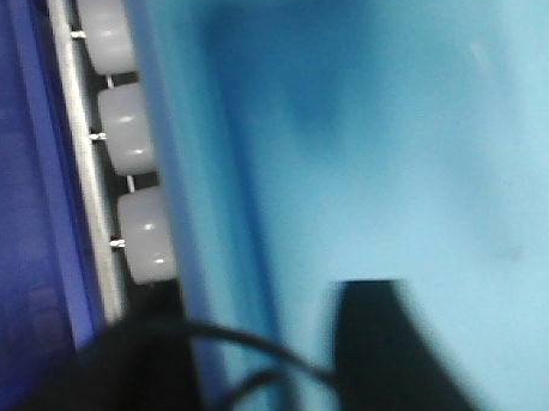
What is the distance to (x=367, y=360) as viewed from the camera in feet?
0.272

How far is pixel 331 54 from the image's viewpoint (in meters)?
0.206

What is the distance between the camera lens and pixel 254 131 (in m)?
0.209

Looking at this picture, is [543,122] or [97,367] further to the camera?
[543,122]

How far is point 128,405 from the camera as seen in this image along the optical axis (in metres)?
0.077

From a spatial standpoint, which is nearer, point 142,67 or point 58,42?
point 142,67

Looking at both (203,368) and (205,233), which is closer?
(203,368)

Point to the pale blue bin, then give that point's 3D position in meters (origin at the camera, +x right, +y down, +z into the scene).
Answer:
(496, 130), at (0.075, -0.026, 0.201)

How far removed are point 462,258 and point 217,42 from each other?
0.376 ft

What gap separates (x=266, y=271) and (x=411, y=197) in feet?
0.185

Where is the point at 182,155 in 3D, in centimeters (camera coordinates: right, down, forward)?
(-1.8, -1.0, 11.6)

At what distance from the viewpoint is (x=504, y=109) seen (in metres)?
0.201

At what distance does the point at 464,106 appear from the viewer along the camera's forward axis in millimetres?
201

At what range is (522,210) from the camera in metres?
0.207

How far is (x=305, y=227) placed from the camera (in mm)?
208

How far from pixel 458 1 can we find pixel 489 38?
17 millimetres

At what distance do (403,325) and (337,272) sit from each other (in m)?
0.119

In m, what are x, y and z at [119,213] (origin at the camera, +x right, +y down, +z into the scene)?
(-0.056, 0.003, 0.213)
